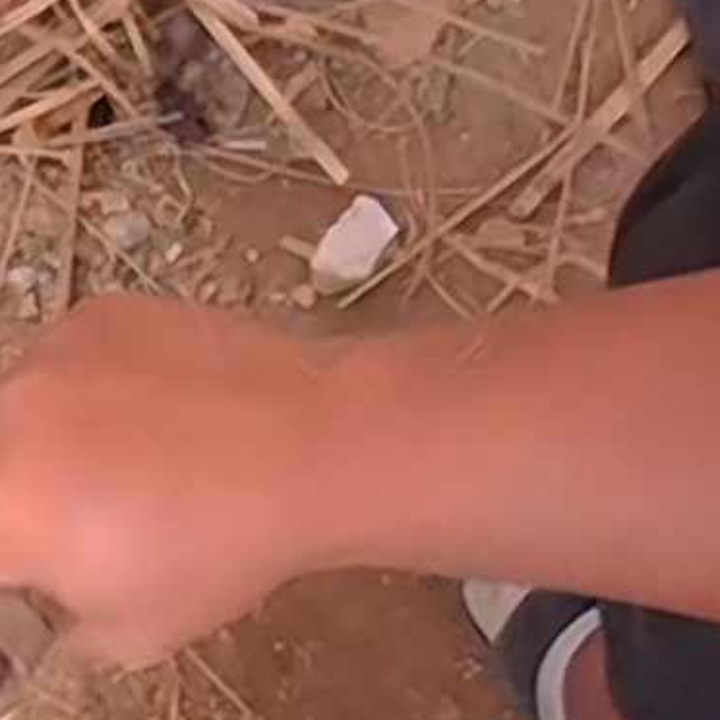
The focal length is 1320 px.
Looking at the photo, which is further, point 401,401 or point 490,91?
point 490,91

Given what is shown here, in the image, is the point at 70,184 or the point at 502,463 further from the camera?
the point at 70,184

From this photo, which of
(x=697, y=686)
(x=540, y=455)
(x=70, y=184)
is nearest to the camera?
(x=540, y=455)

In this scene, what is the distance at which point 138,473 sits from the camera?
0.332 m

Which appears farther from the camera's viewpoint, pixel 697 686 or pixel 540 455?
pixel 697 686

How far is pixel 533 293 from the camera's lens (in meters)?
0.816

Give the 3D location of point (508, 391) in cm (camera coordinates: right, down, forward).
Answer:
(3.5, 0.8, 31.7)

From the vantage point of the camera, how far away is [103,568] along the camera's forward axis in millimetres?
334

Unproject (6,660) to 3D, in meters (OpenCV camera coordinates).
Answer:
(-0.091, 0.077, 0.338)

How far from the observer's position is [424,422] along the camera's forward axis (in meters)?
0.322

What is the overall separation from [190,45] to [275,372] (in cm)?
54.8

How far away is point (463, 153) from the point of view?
2.764ft

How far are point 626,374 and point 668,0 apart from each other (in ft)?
2.008

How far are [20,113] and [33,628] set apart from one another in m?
0.521

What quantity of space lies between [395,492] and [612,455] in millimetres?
53

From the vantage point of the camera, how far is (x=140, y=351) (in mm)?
348

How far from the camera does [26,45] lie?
796mm

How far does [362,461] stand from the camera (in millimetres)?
325

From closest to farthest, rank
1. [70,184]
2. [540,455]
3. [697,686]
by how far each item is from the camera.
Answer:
[540,455] < [697,686] < [70,184]

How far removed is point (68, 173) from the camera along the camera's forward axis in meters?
0.812

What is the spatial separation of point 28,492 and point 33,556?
17 millimetres

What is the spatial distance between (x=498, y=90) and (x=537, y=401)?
54.8cm

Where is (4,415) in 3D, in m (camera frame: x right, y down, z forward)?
(-0.091, 0.014, 0.336)
